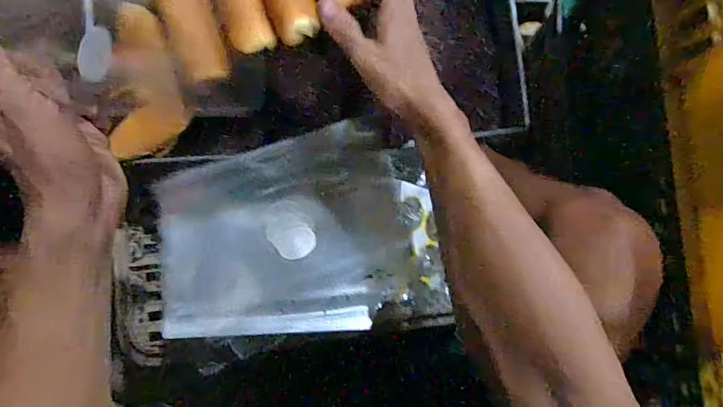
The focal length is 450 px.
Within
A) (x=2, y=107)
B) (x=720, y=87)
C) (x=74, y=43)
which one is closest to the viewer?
(x=2, y=107)

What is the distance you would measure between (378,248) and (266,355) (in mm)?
157

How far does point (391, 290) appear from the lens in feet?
1.539

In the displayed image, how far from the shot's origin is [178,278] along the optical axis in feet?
1.466

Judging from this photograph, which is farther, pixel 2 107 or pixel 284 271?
pixel 284 271

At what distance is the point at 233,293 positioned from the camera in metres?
0.459

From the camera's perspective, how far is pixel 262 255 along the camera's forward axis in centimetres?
46.7

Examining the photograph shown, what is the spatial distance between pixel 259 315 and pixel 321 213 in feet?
0.403

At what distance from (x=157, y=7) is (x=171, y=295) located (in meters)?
0.277

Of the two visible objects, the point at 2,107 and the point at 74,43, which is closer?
the point at 2,107

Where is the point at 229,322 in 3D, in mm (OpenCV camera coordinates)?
(-134, 120, 454)

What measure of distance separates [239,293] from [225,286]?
15mm

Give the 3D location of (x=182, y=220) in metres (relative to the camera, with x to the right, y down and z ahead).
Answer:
(-0.179, 0.016, 0.447)

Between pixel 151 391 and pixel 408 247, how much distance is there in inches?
11.74

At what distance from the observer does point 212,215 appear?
456mm

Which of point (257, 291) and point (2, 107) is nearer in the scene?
point (2, 107)

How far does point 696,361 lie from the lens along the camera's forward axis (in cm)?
36.3

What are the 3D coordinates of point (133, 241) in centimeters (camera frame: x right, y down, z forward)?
(-24.6, 4.1, 48.2)

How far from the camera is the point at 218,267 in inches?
18.02

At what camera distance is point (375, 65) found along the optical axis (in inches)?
14.05

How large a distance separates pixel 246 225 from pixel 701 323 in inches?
16.40

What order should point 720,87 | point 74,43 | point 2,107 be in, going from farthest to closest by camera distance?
1. point 74,43
2. point 720,87
3. point 2,107

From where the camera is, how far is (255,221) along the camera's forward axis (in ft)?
1.528
